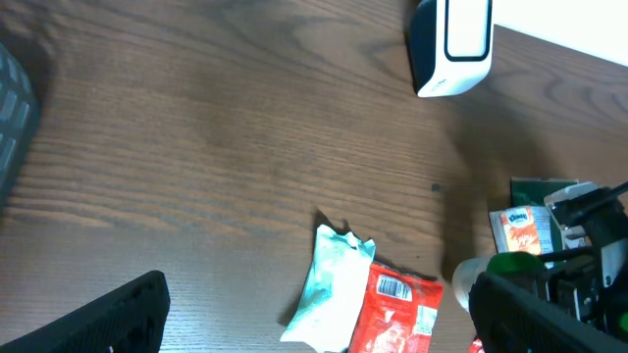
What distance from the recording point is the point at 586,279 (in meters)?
0.245

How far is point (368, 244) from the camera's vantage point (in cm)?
38.4

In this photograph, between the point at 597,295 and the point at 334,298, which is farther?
the point at 334,298

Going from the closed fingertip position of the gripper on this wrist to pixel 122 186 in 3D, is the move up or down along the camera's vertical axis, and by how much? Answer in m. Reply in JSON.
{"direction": "up", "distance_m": 0.024}

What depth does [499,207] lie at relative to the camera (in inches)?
18.23

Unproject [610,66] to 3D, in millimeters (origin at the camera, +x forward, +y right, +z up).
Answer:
(587, 547, 205)

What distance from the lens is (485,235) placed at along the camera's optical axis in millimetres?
448

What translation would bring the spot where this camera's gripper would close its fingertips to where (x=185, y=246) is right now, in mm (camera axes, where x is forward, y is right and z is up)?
(233, -134, -39)

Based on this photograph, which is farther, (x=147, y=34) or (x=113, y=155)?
(x=147, y=34)

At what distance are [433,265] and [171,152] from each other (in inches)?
13.67

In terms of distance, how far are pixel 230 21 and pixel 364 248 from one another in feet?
1.021

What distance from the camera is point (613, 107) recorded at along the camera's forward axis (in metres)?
0.574

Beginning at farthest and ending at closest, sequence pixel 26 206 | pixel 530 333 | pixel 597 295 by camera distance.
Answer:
pixel 26 206 > pixel 597 295 > pixel 530 333

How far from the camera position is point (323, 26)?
41.2 centimetres

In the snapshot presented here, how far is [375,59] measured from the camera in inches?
16.90

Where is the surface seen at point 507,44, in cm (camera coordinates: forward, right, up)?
(51.2, 31.0, 21.4)

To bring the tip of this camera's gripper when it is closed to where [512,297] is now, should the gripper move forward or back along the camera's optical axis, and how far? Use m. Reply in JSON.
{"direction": "back", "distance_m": 0.021}

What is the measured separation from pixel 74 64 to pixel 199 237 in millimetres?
216

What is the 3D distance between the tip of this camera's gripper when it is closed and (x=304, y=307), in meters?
0.265

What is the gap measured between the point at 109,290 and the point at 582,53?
31.42 inches

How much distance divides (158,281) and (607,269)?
317 millimetres

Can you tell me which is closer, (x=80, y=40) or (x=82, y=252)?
(x=82, y=252)

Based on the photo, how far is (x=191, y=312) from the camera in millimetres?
322

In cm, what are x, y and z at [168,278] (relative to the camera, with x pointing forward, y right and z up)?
(31.9, -14.9, -10.3)

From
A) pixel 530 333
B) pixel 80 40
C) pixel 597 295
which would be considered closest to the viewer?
pixel 530 333

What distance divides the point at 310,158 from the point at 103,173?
21.6 cm

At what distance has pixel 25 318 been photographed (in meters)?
0.281
